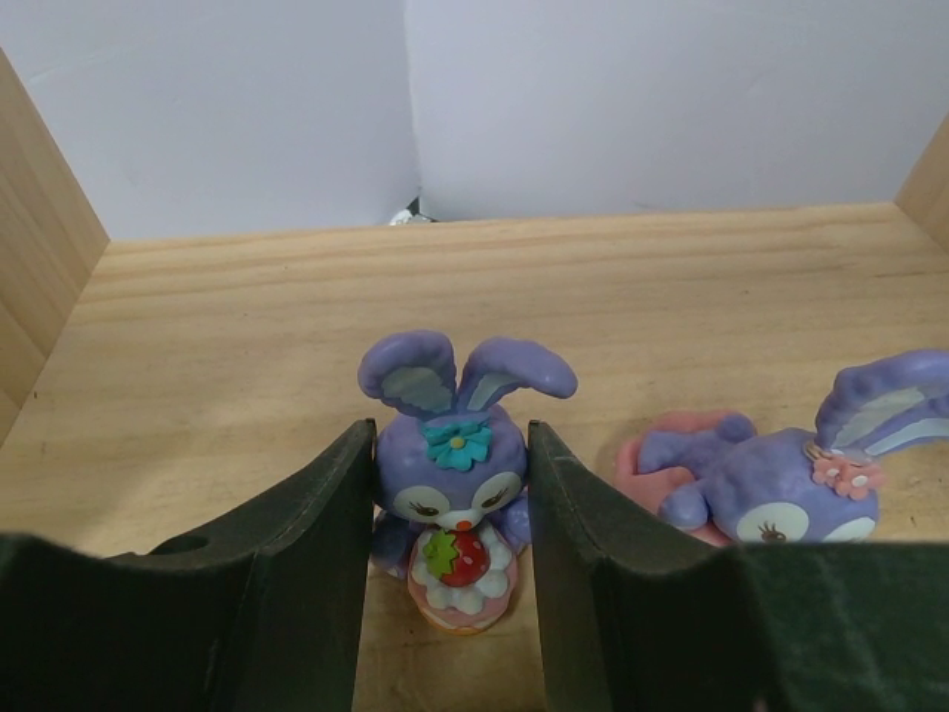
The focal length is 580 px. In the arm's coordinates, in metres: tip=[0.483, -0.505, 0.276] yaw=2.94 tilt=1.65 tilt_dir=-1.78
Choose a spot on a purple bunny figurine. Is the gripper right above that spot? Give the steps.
Purple bunny figurine: pixel (452, 530)
Spot straight below the gripper: (456, 504)
Error right in the image ≈ 0.001 m
Error up in the image ≈ -0.026 m
Image right, in the arm's axes = (cos(yaw), sin(yaw)) = (cos(2.94), sin(2.94)) = (-0.980, 0.200)
Image up, in the arm's axes = (-sin(yaw), cos(yaw)) = (-0.200, -0.980)
Move = error right × image right + error up × image up = 0.001 × (-0.980, 0.200) + (-0.026) × (-0.200, -0.980) = (0.004, 0.026) m
New position = tip + move = (0.483, -0.505) + (0.004, 0.026) = (0.487, -0.479) m
Length of the move = √(0.004² + 0.026²) = 0.026 m
Lined up (within 0.02 m)? 0.026 ≥ 0.02, so no
